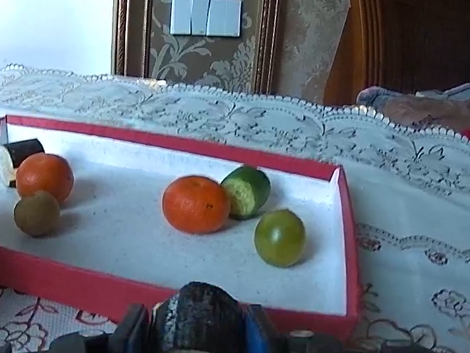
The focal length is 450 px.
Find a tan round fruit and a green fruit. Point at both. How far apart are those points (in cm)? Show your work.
Tan round fruit: at (37, 213), depth ≈ 27.0 cm
Green fruit: at (280, 232), depth ≈ 25.9 cm
Gap across the image ≈ 15.0 cm
Depth gap = 27.0 - 25.9 = 1.1 cm
Straight-line distance = sqrt(gap across the image^2 + depth gap^2) = sqrt(15.0^2 + 1.1^2) = 15.0 cm
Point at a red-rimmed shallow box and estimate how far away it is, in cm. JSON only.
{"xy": [114, 253], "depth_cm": 27.2}
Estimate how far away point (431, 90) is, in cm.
126.9
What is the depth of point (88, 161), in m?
0.390
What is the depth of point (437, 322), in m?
0.229
